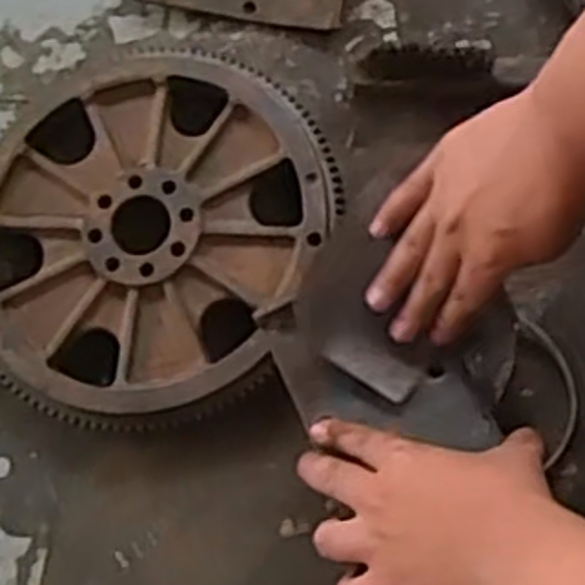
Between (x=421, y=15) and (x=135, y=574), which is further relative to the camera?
(x=421, y=15)

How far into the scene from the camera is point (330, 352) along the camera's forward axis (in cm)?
65.7

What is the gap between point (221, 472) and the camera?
82.1 centimetres

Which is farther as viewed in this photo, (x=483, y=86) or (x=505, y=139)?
(x=483, y=86)

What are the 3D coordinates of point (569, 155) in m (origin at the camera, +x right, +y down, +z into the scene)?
(0.144, -0.071, 0.538)

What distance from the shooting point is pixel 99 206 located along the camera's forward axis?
85.0 centimetres

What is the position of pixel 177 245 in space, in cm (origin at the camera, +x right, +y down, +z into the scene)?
(-8.9, -3.7, 83.2)

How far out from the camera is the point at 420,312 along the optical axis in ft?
2.064

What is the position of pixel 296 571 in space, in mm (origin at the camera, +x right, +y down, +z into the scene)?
(3, 208, 796)

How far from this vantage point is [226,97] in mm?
866

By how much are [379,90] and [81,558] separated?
43.9 centimetres

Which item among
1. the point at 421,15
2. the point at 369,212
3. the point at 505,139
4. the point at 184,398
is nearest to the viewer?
the point at 505,139

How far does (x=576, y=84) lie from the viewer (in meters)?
0.521

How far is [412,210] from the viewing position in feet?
2.060

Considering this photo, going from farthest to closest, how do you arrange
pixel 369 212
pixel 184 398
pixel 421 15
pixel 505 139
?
pixel 421 15 > pixel 184 398 > pixel 369 212 > pixel 505 139

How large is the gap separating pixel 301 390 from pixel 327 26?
37.9cm

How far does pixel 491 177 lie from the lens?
570 mm

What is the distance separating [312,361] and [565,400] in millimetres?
242

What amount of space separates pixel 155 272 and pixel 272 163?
0.127 meters

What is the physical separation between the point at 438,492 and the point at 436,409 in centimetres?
10.6

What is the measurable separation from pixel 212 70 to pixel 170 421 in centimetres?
28.8

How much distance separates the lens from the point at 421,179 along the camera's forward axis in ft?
2.044

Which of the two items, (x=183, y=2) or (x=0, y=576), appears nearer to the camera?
(x=0, y=576)
